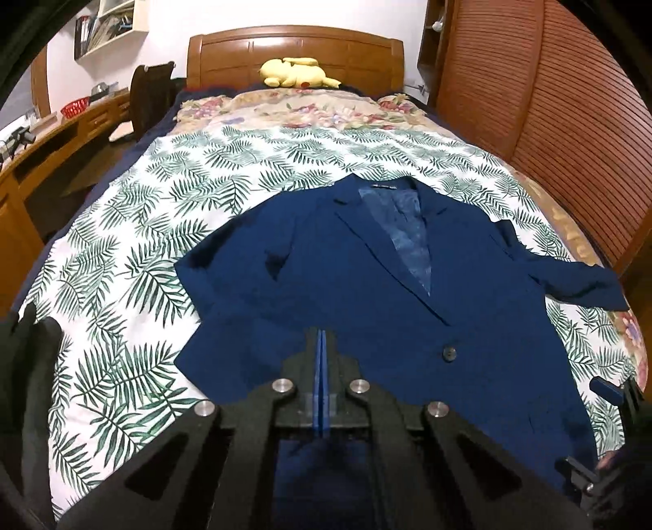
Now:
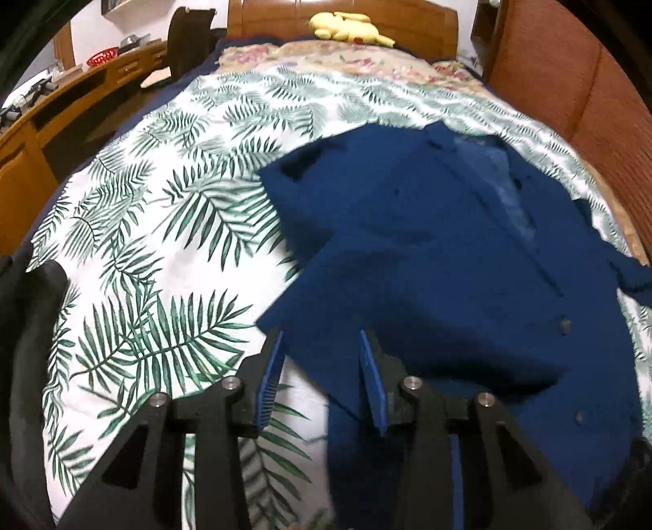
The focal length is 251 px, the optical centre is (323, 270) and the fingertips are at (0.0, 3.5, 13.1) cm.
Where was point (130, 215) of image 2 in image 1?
[103, 284]
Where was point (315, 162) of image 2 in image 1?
[224, 243]
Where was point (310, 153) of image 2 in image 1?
[221, 235]
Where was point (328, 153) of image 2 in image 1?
[236, 232]
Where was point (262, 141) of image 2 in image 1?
[192, 222]
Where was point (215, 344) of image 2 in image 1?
[159, 374]
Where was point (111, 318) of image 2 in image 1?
[96, 359]
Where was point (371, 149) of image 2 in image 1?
[273, 220]
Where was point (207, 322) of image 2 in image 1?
[155, 361]
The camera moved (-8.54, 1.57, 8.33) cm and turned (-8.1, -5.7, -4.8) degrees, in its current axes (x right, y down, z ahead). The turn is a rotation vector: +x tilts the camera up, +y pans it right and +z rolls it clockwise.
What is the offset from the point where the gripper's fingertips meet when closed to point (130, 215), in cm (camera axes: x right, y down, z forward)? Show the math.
Same point in image 1: (103, 284)
Lens distortion: too large to triangulate
Depth ≈ 20.9 cm
Right of the camera ≈ -21.2 cm
Down from the camera ≈ -6.1 cm
From the fingertips = (right, down, depth) - fingertips = (-21.2, -6.1, 20.9) - (0.0, 3.5, 13.1) = (-21.2, -9.6, 7.8) cm
Between the fingers? no
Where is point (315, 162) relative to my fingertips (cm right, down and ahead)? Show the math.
Same point in image 1: (224, 243)
Lens distortion: too large to triangulate
Depth ≈ 23.3 cm
Right of the camera ≈ -0.8 cm
Down from the camera ≈ -10.7 cm
From the fingertips = (right, down, depth) - fingertips = (-0.8, -10.7, 23.3) - (0.0, 3.5, 13.1) = (-0.8, -14.2, 10.2) cm
Between the fingers? no
